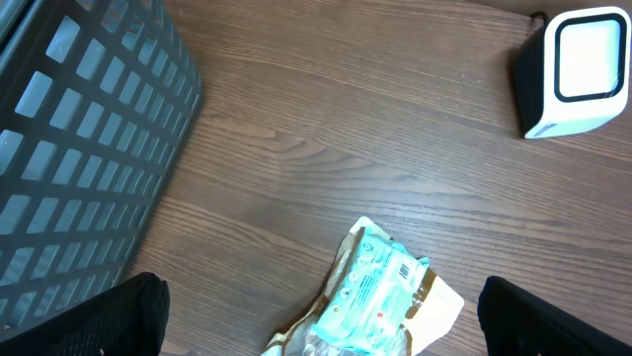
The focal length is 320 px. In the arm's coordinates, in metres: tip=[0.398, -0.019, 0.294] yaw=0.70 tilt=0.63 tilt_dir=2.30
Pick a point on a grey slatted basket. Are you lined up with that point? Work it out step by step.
Grey slatted basket: pixel (102, 98)
Going straight down, the gripper lands at: (320, 249)
Error right in the picture ≈ -0.159 m
Error up in the picture ≈ 0.113 m
Picture right, in the arm's axes = (cos(yaw), sin(yaw)) = (cos(0.70), sin(0.70)) = (0.765, 0.644)
Picture up, in the arm's axes = (-sin(yaw), cos(yaw)) = (-0.644, 0.765)
Move = error right × picture right + error up × picture up = -0.159 × (0.765, 0.644) + 0.113 × (-0.644, 0.765) = (-0.194, -0.016) m
Target = tip + move = (0.398, -0.019) + (-0.194, -0.016) = (0.204, -0.035) m
Length of the move = √((-0.194)² + (-0.016)²) = 0.195 m
Lined up (within 0.02 m)? 0.195 ≥ 0.02, so no
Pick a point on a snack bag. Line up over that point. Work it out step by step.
Snack bag: pixel (387, 307)
Going straight down, the gripper lands at: (320, 249)
Error right in the picture ≈ 0.071 m
Error up in the picture ≈ -0.055 m
Picture right, in the arm's axes = (cos(yaw), sin(yaw)) = (cos(0.70), sin(0.70)) = (0.765, 0.644)
Picture up, in the arm's axes = (-sin(yaw), cos(yaw)) = (-0.644, 0.765)
Move = error right × picture right + error up × picture up = 0.071 × (0.765, 0.644) + (-0.055) × (-0.644, 0.765) = (0.090, 0.004) m
Target = tip + move = (0.398, -0.019) + (0.090, 0.004) = (0.488, -0.015) m
Length of the move = √(0.090² + 0.004²) = 0.090 m
Lined up before moving (within 0.02 m)? 0.090 ≥ 0.02, so no
